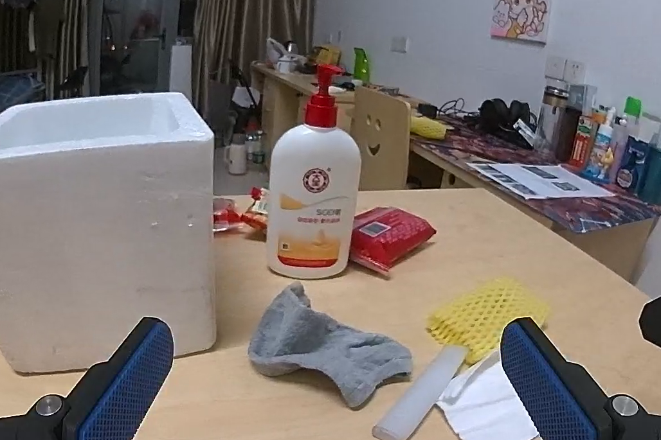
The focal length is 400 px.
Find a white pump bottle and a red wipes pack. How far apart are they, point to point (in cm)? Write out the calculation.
White pump bottle: pixel (314, 196), depth ≈ 34.0 cm
Red wipes pack: pixel (388, 234), depth ≈ 40.6 cm
Offset across the image ≈ 8.2 cm
Depth offset = 40.6 − 34.0 = 6.6 cm
Distance = √(offset across the image² + depth offset²) = √(8.2² + 6.6²) = 10.5 cm
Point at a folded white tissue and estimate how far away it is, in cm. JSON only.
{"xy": [491, 408], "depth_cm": 23.6}
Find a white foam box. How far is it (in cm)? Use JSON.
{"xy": [89, 221], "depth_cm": 19.1}
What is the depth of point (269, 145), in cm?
265.9
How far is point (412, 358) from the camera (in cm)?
29.0
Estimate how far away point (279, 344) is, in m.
0.258
